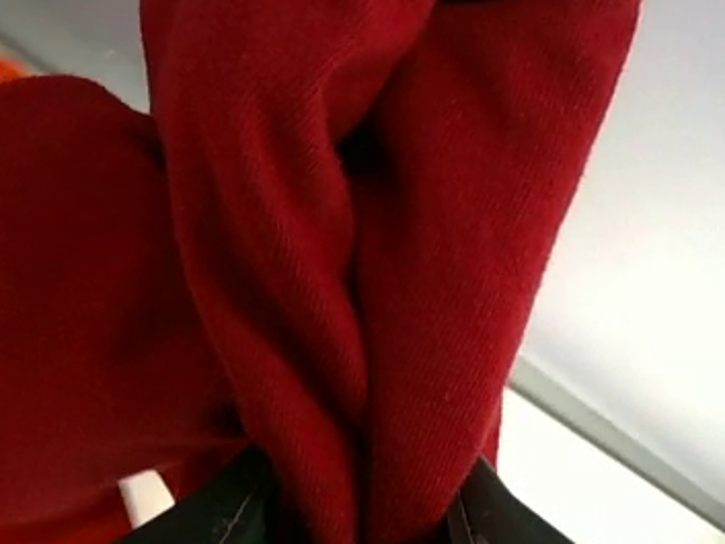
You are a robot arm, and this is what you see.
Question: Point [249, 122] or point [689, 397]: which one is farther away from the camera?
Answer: Point [689, 397]

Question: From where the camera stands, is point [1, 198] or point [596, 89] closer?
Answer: Point [596, 89]

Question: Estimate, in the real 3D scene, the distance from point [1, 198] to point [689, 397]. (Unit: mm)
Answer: About 548 mm

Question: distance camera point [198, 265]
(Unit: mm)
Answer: About 101 mm

